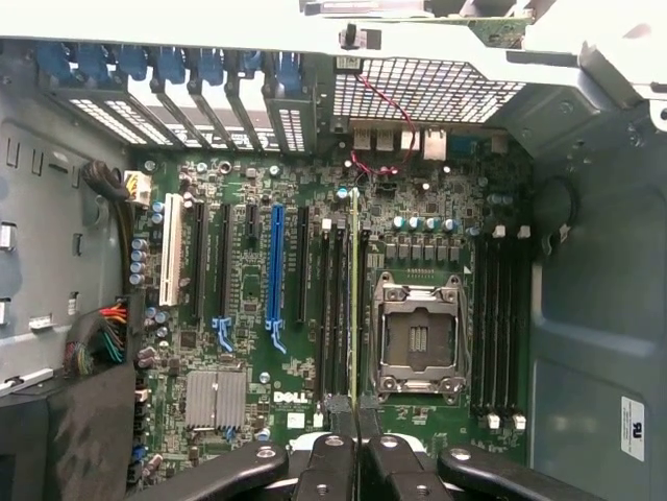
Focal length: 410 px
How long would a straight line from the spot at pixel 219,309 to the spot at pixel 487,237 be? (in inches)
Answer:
roughly 8.7 in
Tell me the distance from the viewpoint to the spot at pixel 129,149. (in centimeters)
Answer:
roughly 32.4 cm
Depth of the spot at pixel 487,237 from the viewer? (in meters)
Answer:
roughly 0.330 m
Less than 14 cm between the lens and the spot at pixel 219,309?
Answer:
nope
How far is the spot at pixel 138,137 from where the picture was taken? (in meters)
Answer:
roughly 0.301 m
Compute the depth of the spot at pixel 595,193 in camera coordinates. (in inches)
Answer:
roughly 10.2 in
